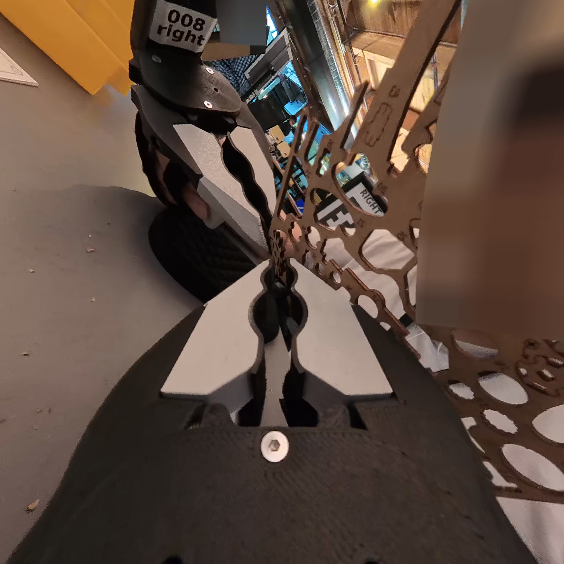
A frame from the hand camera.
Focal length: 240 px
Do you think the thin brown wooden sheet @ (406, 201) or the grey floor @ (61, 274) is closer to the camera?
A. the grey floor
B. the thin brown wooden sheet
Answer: B.
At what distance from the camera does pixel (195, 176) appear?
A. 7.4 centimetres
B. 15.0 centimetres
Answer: B.
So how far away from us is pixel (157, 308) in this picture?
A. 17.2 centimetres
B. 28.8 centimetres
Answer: A.
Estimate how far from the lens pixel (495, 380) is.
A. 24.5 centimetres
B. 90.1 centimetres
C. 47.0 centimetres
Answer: A.
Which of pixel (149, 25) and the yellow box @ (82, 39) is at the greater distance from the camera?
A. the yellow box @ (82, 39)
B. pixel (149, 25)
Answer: A.
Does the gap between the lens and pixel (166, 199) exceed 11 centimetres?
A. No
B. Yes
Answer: B.
